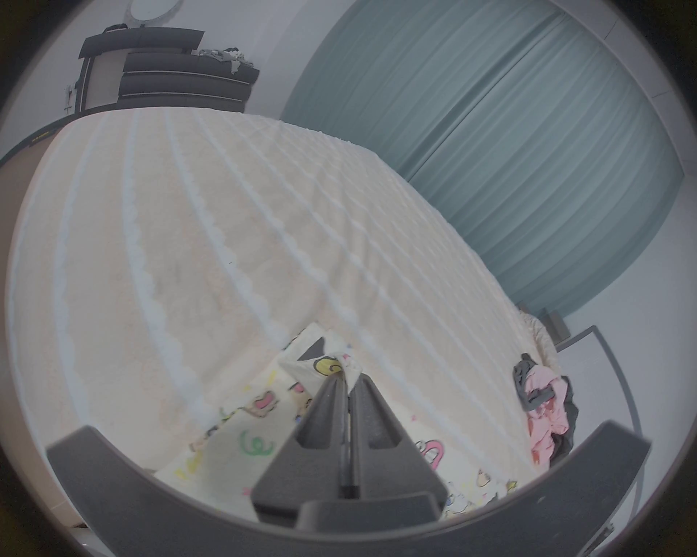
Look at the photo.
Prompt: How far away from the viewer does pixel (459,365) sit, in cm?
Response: 25.7 centimeters

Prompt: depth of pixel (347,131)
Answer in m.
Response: 1.366 meters

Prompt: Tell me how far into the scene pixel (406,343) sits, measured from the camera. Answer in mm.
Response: 224 millimeters

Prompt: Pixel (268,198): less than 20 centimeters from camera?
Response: no

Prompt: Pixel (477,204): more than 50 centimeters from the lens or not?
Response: yes

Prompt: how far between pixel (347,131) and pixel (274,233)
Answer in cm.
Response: 167.6 centimeters

